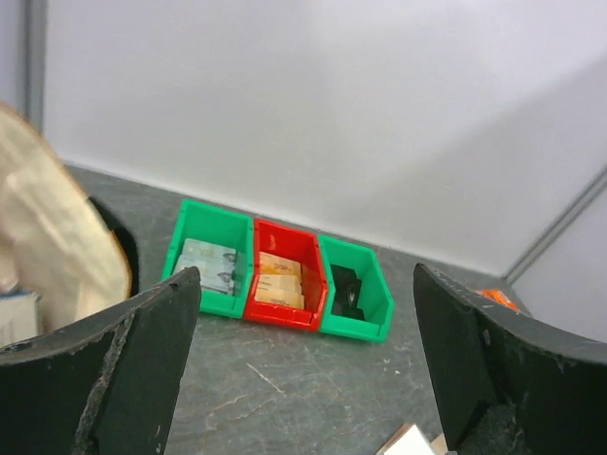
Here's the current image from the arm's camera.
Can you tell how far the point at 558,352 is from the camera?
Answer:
Roughly 67 millimeters.
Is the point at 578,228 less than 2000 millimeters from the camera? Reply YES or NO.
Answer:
YES
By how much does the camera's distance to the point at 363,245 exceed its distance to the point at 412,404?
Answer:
Approximately 320 millimeters.
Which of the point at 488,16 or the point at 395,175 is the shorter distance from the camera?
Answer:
Looks like the point at 488,16.
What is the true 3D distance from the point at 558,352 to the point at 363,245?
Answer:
It comes to 837 millimeters.
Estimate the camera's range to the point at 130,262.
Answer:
280 millimeters or so.
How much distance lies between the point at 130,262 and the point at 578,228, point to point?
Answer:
Best guess: 1056 millimeters.
